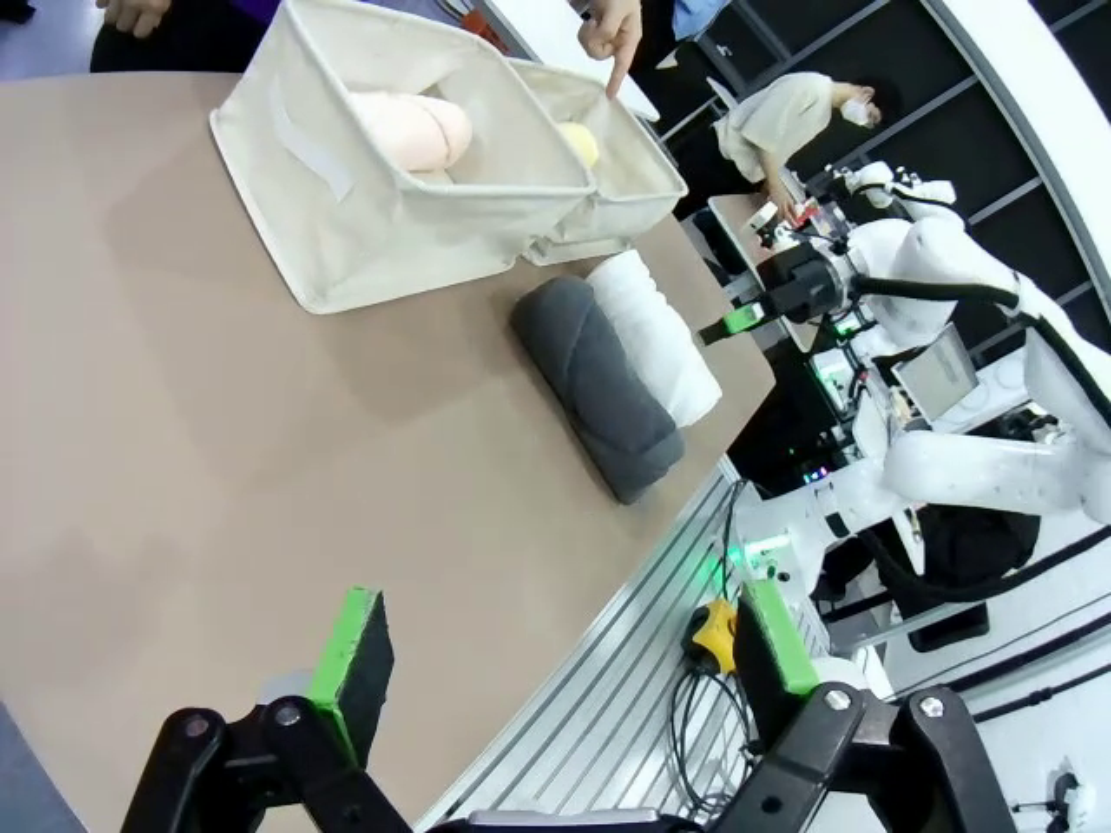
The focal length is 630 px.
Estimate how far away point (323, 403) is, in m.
0.412
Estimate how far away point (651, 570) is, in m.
0.851
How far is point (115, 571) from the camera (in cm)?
26.4
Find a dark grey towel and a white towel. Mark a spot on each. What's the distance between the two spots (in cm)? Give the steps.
Dark grey towel: at (631, 438), depth ≈ 56.3 cm
White towel: at (653, 334), depth ≈ 68.3 cm
Difference across the image ≈ 11.9 cm
Depth difference = 68.3 - 56.3 = 12.0 cm
Distance = √(difference across the image² + depth difference²) = √(11.9² + 12.0²) = 16.9 cm
